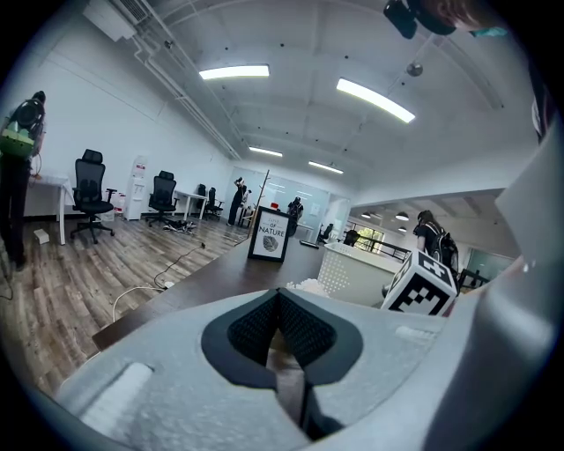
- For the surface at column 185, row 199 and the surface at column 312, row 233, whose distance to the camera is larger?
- the surface at column 312, row 233
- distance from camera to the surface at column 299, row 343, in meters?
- approx. 0.07 meters
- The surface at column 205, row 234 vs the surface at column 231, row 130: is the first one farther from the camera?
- no
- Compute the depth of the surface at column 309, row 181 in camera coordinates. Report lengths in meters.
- approx. 5.10 meters
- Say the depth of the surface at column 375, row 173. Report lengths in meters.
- approx. 3.85 meters
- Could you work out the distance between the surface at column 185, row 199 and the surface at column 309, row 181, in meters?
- approx. 4.46 meters
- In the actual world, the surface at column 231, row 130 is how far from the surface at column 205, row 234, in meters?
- approx. 3.80 meters
